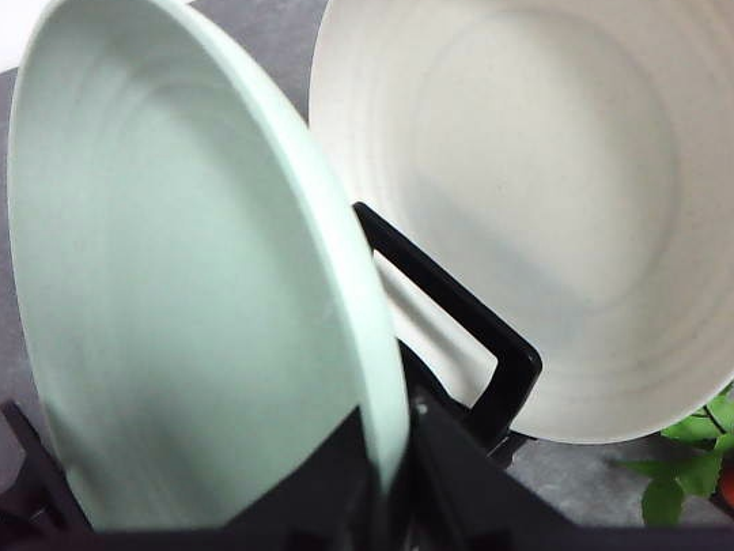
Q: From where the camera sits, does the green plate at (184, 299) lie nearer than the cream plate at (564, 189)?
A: yes
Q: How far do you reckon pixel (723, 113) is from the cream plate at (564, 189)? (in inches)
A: Around 2.6 inches, point to point.
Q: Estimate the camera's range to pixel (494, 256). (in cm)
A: Estimated at 25.9 centimetres.
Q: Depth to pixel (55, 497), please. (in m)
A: About 0.216 metres from the camera.
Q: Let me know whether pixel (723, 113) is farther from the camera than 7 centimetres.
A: yes
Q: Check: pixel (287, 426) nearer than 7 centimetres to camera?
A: no
